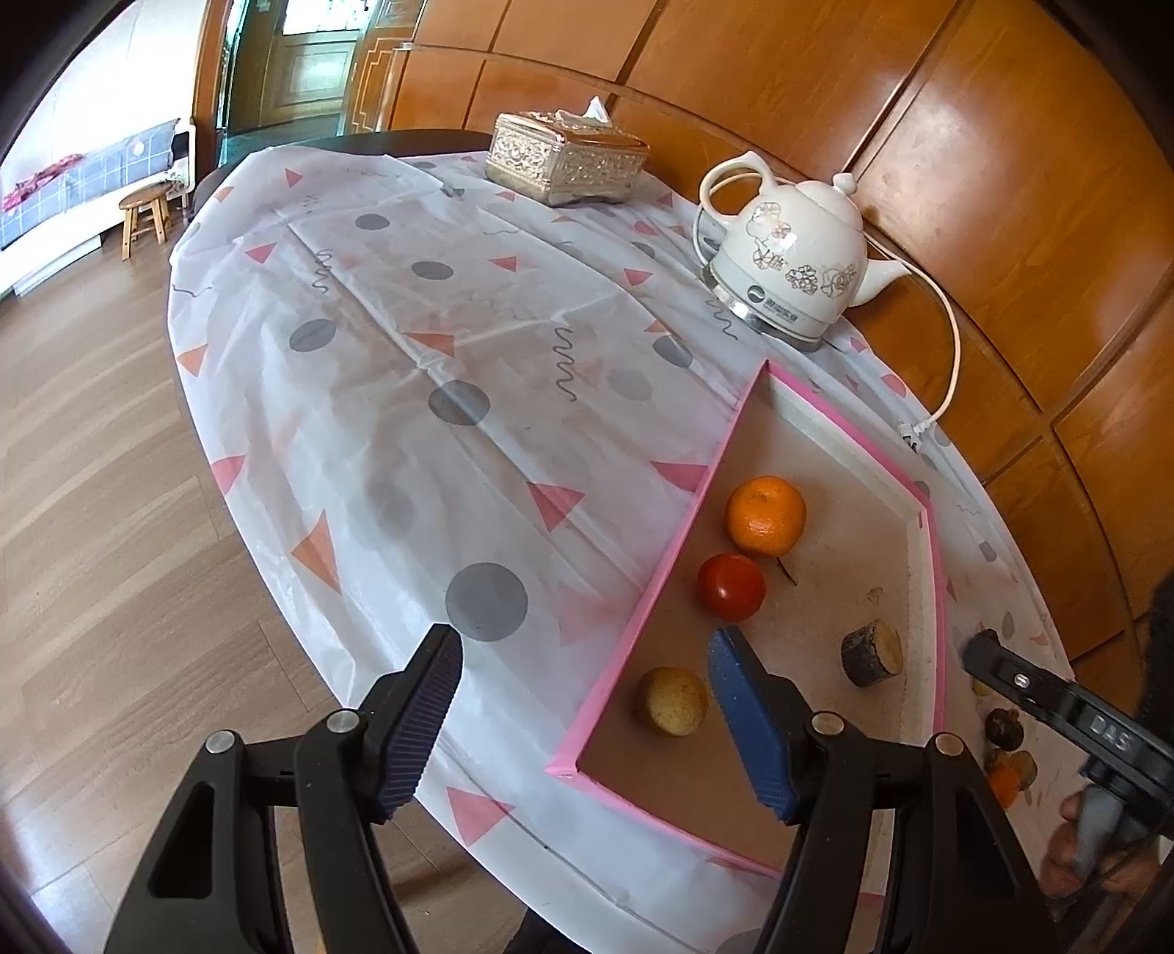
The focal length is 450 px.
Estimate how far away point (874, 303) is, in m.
0.425
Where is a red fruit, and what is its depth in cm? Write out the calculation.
Pixel: (731, 584)
Opposite edges: (713, 614), (748, 558)
Size in pixels = sqrt((748 - 713)**2 + (614 - 558)**2) = 66 px
Actual size ~ 2.8 cm
Depth = focal length * actual size / size in pixels = 450 * 2.8 / 66 = 19.1 cm
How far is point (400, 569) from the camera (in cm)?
16.3
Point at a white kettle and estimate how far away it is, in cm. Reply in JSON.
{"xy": [792, 260], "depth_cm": 33.8}
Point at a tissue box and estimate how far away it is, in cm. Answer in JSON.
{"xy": [560, 157], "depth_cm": 36.6}
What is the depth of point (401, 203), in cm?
32.7
